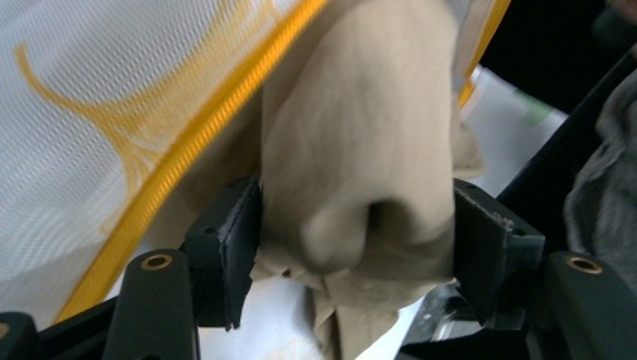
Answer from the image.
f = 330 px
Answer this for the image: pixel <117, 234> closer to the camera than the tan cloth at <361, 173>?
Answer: No.
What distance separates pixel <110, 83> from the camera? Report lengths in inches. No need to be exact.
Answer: 5
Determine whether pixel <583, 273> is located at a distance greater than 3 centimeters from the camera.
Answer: Yes.
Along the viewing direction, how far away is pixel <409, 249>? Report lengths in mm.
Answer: 89
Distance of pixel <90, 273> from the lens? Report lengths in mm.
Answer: 117
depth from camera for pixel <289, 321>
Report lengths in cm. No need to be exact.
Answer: 16
